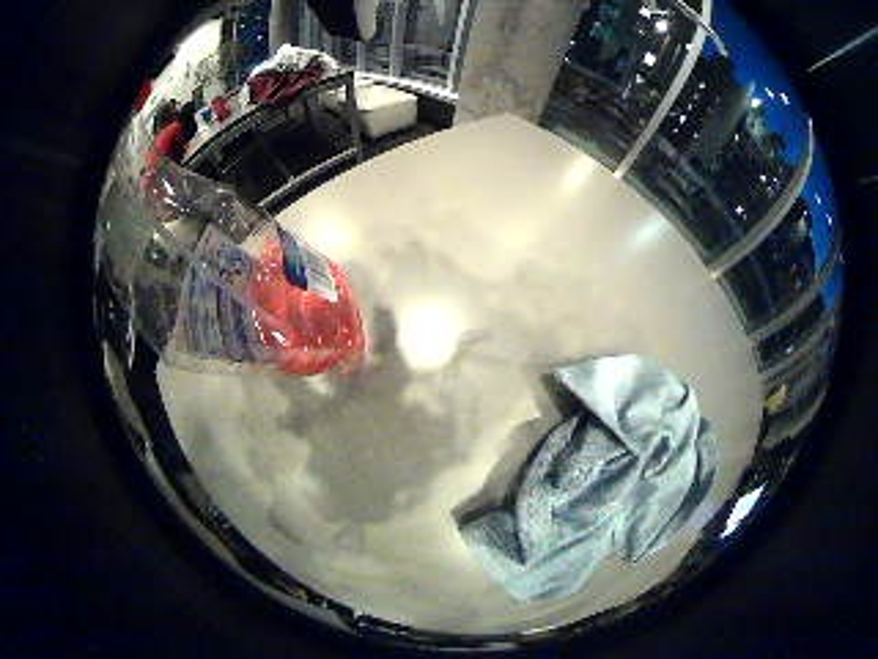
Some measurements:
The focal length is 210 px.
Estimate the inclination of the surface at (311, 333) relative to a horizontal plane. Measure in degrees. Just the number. 77
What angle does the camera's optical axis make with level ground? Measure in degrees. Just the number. 76
